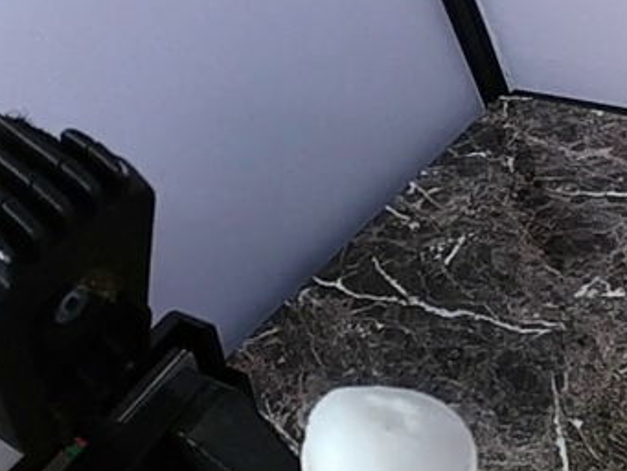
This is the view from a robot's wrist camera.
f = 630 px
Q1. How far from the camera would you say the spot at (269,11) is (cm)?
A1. around 63.1 cm

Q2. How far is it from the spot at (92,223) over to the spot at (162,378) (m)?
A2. around 0.083 m

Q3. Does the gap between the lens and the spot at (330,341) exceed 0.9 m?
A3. no

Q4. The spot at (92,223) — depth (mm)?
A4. around 83 mm

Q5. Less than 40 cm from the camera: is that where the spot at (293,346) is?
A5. no

